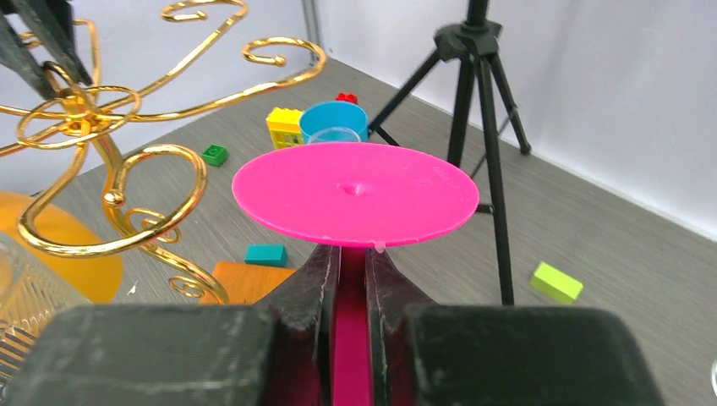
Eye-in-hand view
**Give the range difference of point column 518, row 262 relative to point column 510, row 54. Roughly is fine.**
-102 millimeters

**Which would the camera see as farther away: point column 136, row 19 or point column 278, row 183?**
point column 136, row 19

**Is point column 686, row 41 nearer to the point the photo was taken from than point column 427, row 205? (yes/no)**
no

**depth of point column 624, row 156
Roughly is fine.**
531 millimeters

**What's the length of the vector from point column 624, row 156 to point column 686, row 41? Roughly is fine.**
164 millimeters

